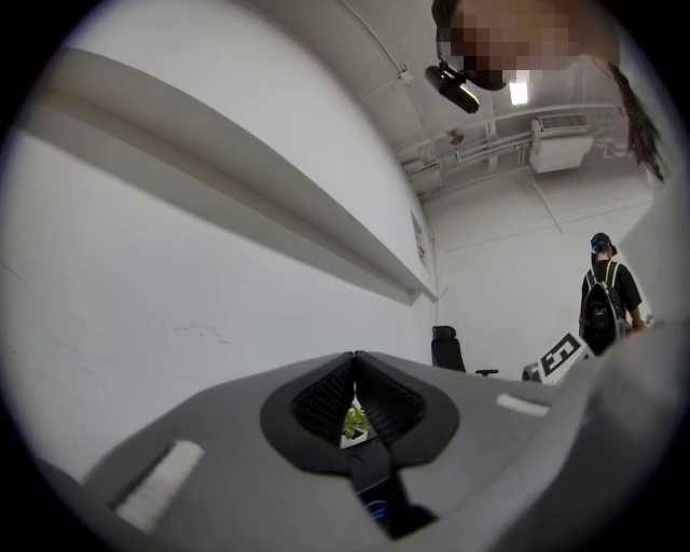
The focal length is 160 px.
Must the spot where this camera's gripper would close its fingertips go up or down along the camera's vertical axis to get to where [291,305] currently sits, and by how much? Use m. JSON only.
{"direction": "down", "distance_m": 0.042}

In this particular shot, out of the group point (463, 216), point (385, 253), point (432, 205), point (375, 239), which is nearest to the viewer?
point (375, 239)

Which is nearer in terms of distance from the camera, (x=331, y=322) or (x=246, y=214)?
(x=246, y=214)

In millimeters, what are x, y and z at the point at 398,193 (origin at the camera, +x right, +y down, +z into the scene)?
(405, -643, 1175)

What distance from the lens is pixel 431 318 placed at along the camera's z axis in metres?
1.55

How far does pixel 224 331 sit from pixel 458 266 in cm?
224.9

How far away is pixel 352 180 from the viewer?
583 mm

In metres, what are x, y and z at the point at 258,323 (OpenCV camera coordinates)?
(-0.234, 0.130, 0.387)

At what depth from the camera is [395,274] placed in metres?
1.05

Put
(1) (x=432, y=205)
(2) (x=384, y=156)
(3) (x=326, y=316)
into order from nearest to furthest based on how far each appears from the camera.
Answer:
(3) (x=326, y=316) < (2) (x=384, y=156) < (1) (x=432, y=205)

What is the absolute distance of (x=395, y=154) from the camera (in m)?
1.59

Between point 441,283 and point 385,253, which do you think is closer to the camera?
point 385,253

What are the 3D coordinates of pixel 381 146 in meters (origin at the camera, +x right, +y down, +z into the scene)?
(0.290, -1.101, 1.161)

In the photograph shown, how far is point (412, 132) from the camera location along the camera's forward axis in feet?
4.54

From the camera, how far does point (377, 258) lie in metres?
0.83

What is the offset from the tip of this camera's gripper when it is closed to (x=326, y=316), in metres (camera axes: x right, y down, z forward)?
(-0.085, 0.101, 0.474)

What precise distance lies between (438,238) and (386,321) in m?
1.68

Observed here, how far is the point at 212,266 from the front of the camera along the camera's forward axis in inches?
12.59

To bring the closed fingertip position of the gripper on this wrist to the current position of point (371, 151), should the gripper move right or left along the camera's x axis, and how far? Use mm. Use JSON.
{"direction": "right", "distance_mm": 149}

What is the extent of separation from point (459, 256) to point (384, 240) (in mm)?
1681

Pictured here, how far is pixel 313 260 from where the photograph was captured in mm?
583

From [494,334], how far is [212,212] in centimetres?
235.6

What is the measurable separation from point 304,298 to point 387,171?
43.43 inches

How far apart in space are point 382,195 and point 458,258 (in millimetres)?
1583

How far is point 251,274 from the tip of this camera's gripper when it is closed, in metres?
0.39

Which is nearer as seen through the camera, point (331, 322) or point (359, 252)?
point (331, 322)

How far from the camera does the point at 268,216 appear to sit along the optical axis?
46.1 cm
